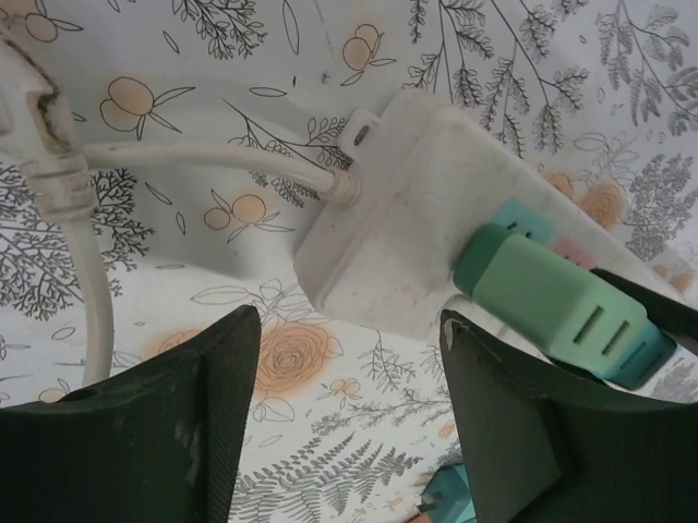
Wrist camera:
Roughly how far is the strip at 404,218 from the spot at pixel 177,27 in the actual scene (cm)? ~8.1 cm
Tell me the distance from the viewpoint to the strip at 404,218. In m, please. ~0.133 m
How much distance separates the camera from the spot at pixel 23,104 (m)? ~0.093 m
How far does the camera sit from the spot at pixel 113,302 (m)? ~0.144 m
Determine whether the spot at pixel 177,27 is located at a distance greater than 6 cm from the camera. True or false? True
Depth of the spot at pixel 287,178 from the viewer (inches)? ~5.3 in
